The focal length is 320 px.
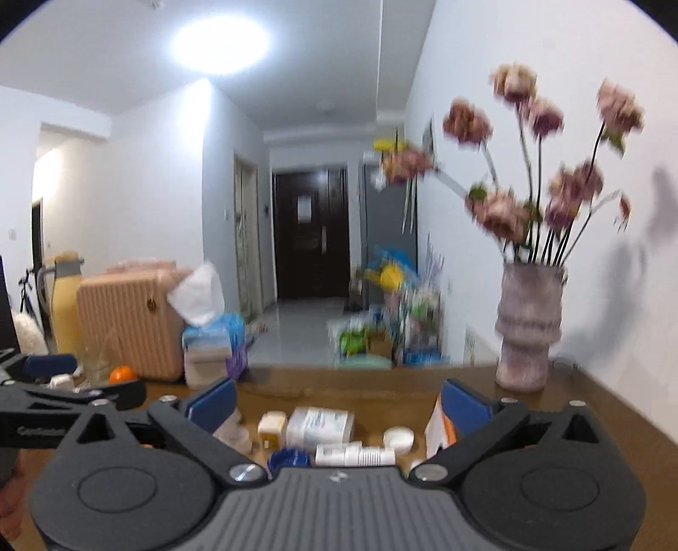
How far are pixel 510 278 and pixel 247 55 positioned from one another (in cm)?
285.2

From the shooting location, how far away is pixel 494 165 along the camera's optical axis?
1057 millimetres

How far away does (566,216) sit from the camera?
1.172 ft

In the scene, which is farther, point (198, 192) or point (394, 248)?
point (394, 248)

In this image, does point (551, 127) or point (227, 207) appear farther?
point (227, 207)

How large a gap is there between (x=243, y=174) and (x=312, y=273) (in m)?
1.850

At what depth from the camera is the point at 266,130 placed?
4.066m

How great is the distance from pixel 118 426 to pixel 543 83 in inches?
40.05

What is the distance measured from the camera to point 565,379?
0.523 m

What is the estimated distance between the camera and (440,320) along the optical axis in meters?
2.081

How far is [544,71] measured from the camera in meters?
0.534

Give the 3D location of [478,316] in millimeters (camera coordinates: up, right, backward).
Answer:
(-47, 641, -1373)

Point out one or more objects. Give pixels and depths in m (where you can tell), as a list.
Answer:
- white rectangular bottle (320, 426): 0.384 m
- round white cap (398, 438): 0.389 m
- counter (601, 416)
- ribbed white spray bottle (354, 454): 0.345 m

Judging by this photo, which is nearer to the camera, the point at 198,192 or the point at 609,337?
the point at 609,337

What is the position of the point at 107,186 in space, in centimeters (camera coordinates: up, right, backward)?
(129.3, -250.9, -252.9)

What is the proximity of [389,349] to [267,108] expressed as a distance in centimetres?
319.8

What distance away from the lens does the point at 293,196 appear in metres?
4.619

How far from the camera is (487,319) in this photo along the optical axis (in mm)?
1253
